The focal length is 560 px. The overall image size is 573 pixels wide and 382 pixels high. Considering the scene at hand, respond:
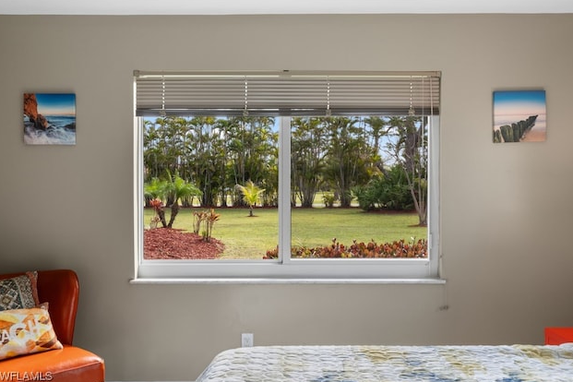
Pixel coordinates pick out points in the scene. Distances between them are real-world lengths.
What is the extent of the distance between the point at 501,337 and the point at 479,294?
29 centimetres

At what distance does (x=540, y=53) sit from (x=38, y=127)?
3.06 m

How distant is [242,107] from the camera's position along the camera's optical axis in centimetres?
343

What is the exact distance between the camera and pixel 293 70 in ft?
11.2

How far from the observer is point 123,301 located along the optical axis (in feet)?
11.2

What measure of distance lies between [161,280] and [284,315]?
0.78 meters

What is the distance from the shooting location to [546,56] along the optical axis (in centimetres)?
340

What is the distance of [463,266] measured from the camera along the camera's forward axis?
342 cm

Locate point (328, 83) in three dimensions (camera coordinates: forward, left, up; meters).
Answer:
(3.44, -0.25, 0.66)

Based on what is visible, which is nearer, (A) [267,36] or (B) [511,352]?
(B) [511,352]

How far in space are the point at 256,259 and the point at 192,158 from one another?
2.50 ft

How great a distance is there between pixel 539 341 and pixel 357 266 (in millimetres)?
1179

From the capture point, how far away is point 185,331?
134 inches

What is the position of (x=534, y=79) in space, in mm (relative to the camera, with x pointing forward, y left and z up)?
(3393, -1500, 672)

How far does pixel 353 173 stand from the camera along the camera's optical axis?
11.7ft

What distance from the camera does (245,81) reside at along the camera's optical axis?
343 cm

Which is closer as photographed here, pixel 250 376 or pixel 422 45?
pixel 250 376

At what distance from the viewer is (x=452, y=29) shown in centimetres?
339

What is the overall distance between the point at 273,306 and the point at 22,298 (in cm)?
141

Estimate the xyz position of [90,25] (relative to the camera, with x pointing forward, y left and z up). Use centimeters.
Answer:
(338, 118, 100)

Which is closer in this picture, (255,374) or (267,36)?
(255,374)
